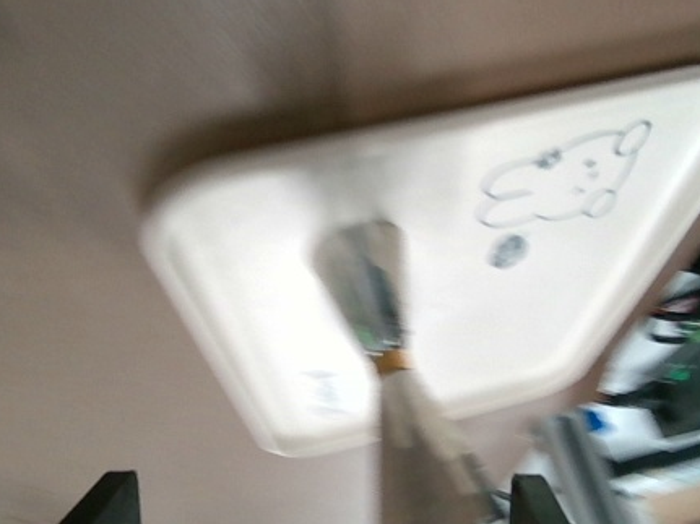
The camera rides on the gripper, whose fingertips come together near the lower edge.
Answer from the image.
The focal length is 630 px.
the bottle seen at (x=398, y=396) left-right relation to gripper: right
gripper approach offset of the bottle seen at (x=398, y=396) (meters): 0.039
